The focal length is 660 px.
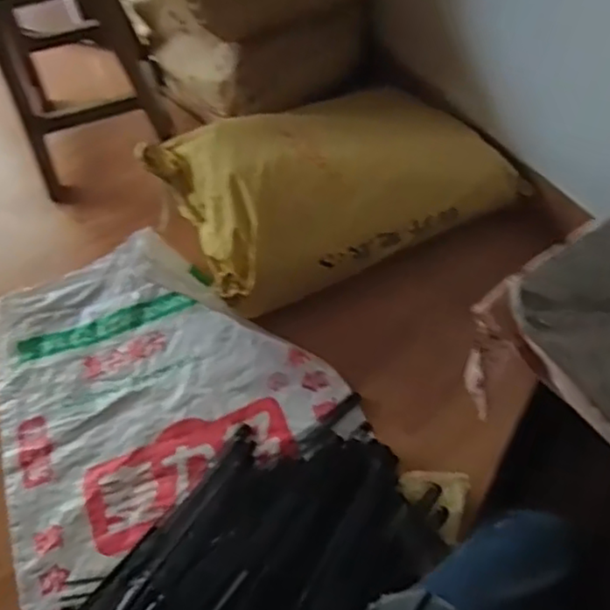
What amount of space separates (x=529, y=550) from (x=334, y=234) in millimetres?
754

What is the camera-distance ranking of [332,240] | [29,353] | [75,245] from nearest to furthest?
[332,240], [29,353], [75,245]

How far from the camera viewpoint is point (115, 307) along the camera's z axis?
1.409 metres

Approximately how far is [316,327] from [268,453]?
10.40 inches

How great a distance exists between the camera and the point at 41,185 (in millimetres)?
1592

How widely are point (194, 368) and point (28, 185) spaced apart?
67.3 centimetres

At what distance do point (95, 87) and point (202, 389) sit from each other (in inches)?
42.71

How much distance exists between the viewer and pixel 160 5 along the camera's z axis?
62.90 inches

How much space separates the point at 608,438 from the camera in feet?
1.232

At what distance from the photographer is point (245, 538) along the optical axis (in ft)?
3.358

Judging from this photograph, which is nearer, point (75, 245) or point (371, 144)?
point (371, 144)

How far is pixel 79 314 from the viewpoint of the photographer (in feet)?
4.578

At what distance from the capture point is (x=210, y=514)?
42.01 inches

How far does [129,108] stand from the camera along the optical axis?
1505mm

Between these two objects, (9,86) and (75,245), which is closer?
(9,86)

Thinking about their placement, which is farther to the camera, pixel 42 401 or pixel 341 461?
pixel 42 401

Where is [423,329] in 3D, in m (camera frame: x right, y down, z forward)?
(0.217, 0.044, 1.196)

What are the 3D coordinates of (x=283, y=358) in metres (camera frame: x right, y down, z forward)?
(-0.042, 0.104, 1.295)

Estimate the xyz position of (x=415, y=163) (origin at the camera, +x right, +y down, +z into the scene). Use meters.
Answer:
(0.214, -0.276, 1.257)

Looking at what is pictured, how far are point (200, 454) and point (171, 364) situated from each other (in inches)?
8.03

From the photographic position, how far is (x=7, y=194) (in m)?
1.584

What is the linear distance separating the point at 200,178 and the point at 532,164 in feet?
2.155

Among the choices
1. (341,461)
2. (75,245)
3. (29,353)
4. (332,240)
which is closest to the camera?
(341,461)
